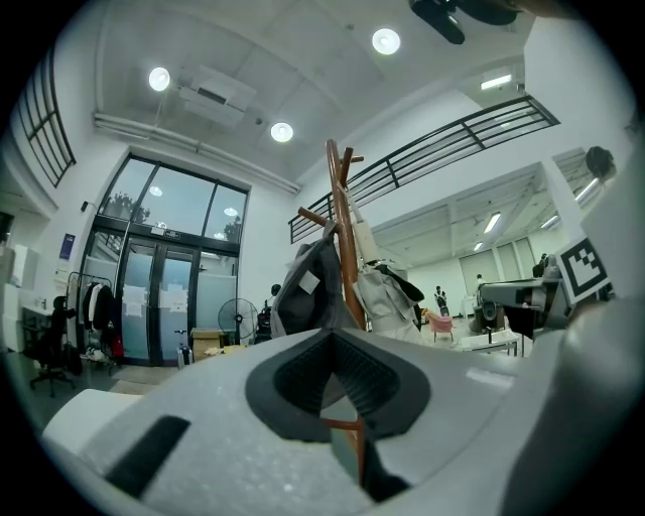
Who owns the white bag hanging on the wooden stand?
I can't tell from the photo who owns the bag.
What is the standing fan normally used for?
It is used to blow air around and cool people.
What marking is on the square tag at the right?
A black and white blocky pattern
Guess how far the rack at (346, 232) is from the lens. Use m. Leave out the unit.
0.3
